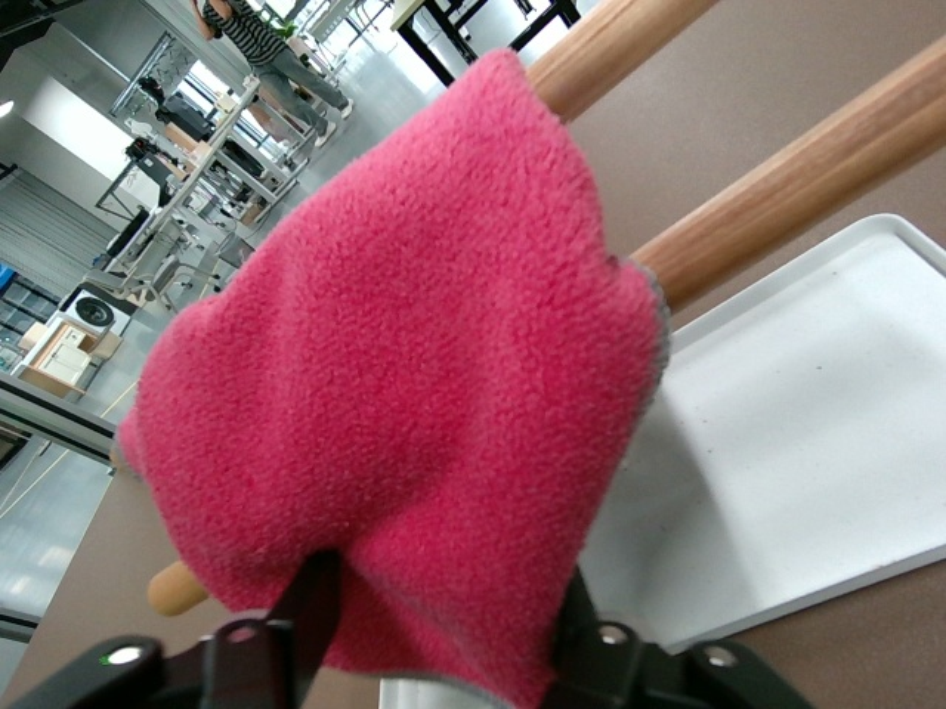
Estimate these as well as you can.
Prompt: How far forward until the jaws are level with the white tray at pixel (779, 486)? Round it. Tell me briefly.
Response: Approximately 0.01 m.

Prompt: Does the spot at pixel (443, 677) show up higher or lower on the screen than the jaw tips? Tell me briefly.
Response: The spot at pixel (443, 677) is lower in the photo.

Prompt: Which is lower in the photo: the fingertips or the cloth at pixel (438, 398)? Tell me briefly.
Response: The fingertips are lower in the photo.

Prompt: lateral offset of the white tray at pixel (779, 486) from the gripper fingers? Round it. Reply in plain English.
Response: For the white tray at pixel (779, 486): 0.10 m to the right.

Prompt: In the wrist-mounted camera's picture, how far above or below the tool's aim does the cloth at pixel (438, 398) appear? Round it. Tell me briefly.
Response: 0.06 m up.

